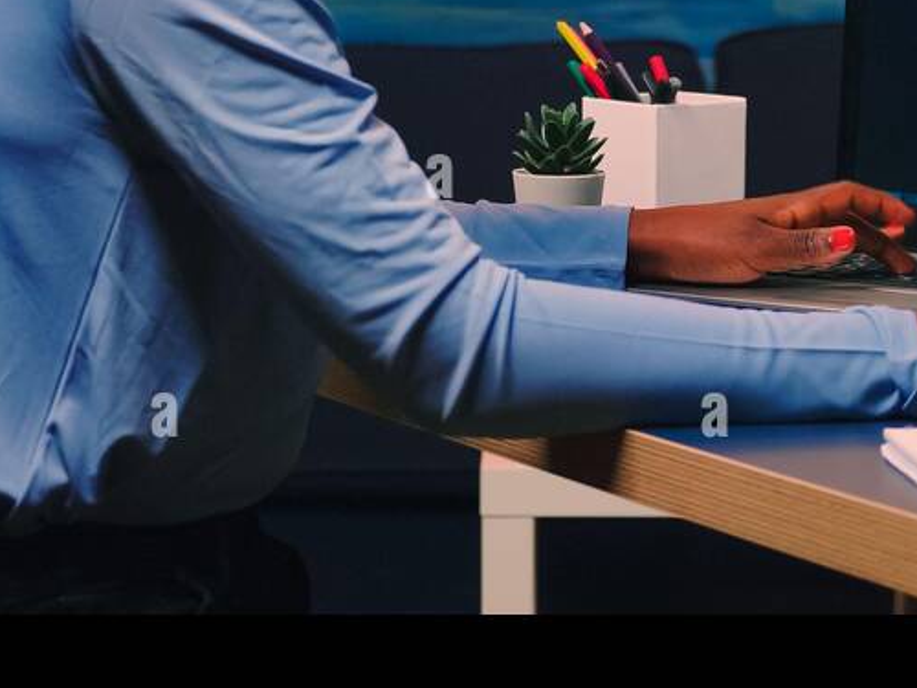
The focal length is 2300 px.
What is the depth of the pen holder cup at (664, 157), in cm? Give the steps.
Edges: (583, 113), (746, 113)
Physical span ≈ 13.3 cm
Span in the image = 746 - 583 = 163 px
Distance from the camera = focal length * physical span / span in the image = 2300 * 13.3 / 163 = 187.7 cm
